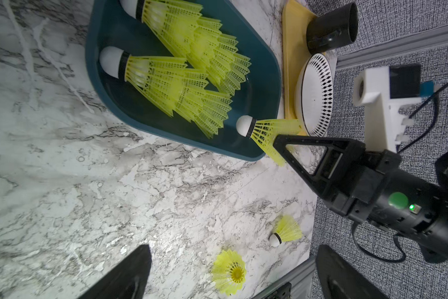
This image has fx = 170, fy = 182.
The neon yellow shuttlecock at pixel <229, 265> lies ahead of the gripper tips, along the gripper axis, by 14.0 cm.
The lateral and vertical move bringing the gripper in line with the neon yellow shuttlecock at pixel <229, 265> is 0.1 cm left and 23.4 cm down.
